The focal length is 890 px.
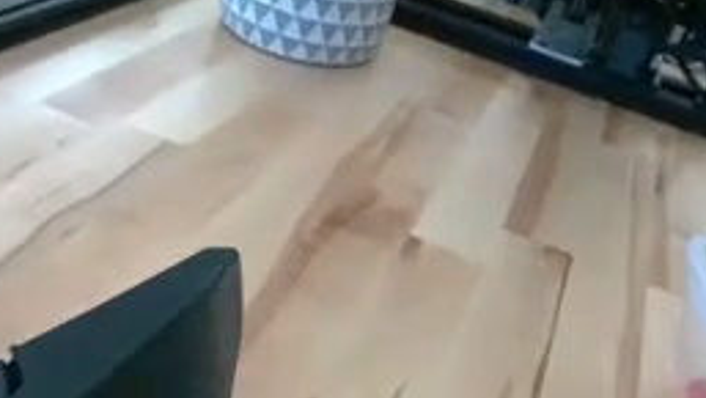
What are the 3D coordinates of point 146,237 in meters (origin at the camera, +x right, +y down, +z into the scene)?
(-0.084, 0.015, 0.376)

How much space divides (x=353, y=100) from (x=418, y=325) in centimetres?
18.7

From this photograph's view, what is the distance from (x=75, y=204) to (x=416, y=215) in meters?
0.152

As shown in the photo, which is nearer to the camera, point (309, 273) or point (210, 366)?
point (210, 366)

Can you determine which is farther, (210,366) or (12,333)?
(12,333)

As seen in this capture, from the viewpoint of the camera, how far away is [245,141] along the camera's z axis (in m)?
0.452

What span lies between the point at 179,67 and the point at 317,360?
9.04 inches

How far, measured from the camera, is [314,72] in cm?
53.0

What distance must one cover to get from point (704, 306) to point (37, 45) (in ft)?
1.200

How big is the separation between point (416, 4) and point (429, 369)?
376mm

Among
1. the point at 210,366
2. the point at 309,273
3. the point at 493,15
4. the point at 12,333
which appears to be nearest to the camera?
the point at 210,366

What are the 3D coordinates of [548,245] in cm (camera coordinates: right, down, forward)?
(9.4, 2.2, 42.5)

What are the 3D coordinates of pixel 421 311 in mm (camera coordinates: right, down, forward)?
(29, 46, 370)

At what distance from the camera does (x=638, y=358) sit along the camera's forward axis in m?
0.369

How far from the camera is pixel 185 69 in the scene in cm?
50.1

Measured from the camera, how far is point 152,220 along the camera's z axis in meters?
0.385

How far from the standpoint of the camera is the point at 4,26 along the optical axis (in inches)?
19.00

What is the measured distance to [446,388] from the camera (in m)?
0.335

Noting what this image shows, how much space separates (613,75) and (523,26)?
0.080 m

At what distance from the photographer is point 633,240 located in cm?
44.5

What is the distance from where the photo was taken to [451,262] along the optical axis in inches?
15.76

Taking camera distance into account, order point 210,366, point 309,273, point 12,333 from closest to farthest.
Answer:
point 210,366
point 12,333
point 309,273
